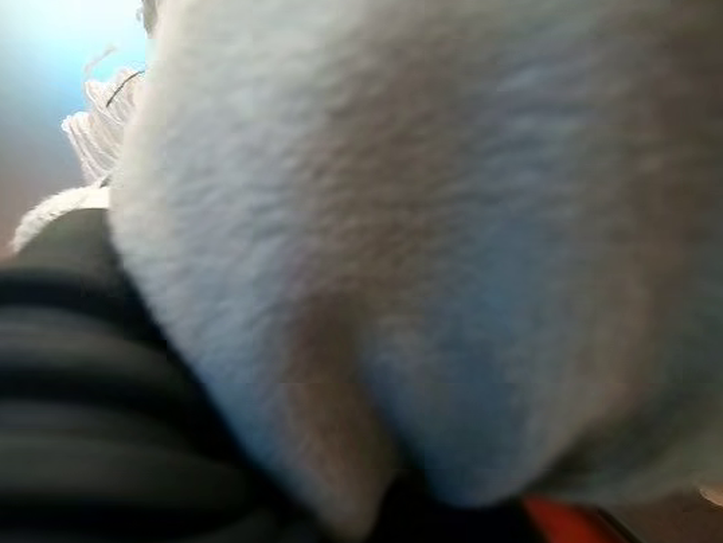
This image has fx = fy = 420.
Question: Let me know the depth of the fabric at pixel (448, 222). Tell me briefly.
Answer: The fabric at pixel (448, 222) appears at a camera distance of 2.1 inches.

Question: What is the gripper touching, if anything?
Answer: It looks like the pale cloth, but contact isn't clear

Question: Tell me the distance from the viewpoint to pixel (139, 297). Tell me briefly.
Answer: Seen from the camera, pixel (139, 297) lies at a depth of 2.1 inches.

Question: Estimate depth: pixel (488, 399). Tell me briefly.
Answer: From the lens, pixel (488, 399) is about 2.4 inches away.

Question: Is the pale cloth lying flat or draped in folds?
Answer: The pale cloth is draped in loose folds.

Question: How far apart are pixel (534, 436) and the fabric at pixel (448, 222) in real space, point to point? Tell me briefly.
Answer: From pixel (534, 436) to the fabric at pixel (448, 222) it is 1.2 inches.

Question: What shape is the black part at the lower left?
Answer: Rounded, with ridges

